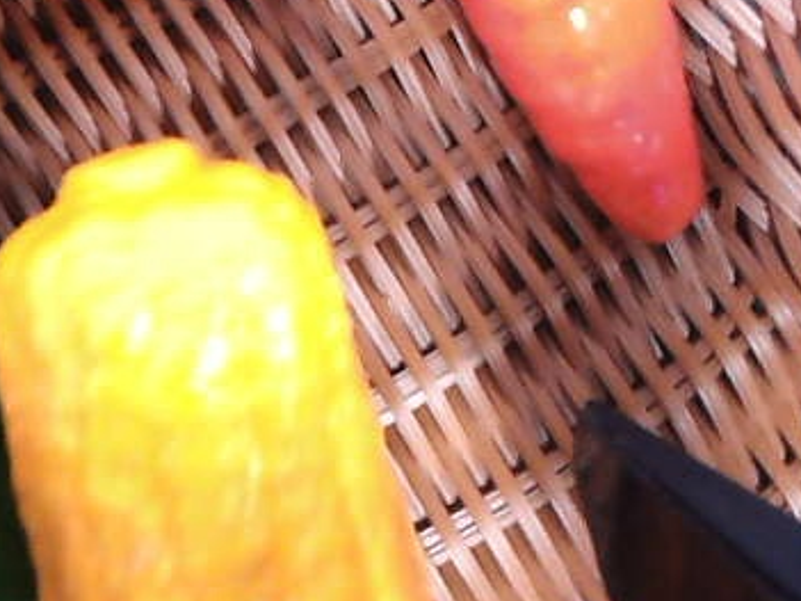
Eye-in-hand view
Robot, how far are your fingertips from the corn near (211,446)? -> 0.7in
